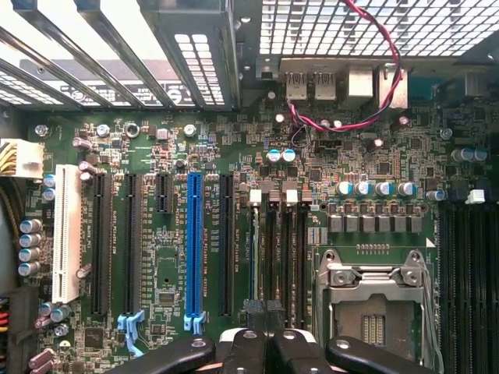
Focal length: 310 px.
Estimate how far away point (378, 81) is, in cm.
17.7
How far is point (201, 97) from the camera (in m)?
0.179
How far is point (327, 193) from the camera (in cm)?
20.3
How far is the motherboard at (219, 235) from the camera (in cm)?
20.2
